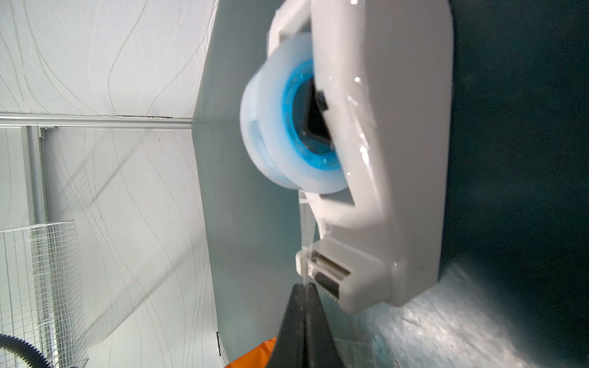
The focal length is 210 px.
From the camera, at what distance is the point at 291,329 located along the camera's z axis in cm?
6.9

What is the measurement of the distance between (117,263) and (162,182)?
25.6 cm

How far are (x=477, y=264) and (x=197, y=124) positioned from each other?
695 millimetres

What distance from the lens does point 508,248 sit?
7.2 cm

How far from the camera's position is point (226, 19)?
30.2cm

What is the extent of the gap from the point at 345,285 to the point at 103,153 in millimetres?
847

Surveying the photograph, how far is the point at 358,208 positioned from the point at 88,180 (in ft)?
2.765

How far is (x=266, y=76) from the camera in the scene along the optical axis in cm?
6.5

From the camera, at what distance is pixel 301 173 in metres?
0.071

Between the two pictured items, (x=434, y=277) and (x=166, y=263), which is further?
(x=166, y=263)

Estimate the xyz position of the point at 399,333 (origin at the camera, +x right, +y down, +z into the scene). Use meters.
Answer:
(0.055, 0.078, 0.112)

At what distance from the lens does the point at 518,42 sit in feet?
0.216

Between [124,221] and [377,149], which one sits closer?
[377,149]

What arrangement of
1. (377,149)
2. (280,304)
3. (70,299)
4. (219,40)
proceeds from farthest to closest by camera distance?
1. (70,299)
2. (219,40)
3. (280,304)
4. (377,149)

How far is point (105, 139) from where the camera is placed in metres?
0.645

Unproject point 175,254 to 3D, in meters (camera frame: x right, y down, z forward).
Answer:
(-0.416, 0.237, 0.700)

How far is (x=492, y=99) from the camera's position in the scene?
7.2cm

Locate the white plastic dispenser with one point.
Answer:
[398, 159]
